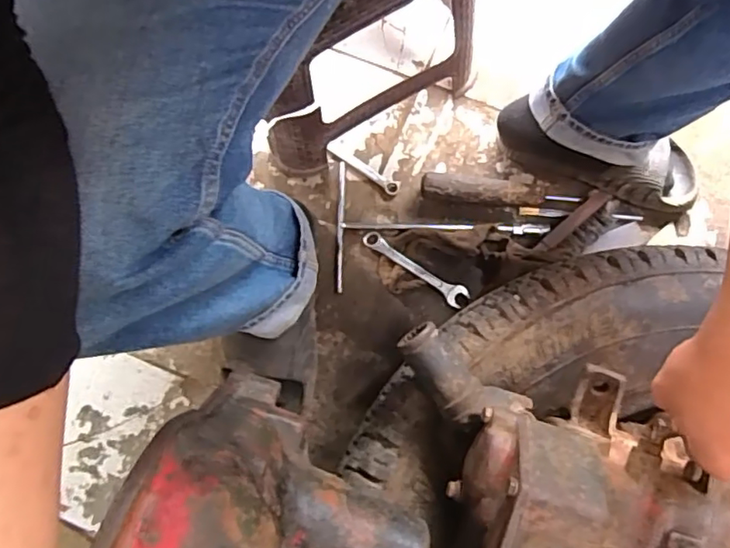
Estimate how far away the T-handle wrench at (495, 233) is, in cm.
79.3
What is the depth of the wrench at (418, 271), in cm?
77.9
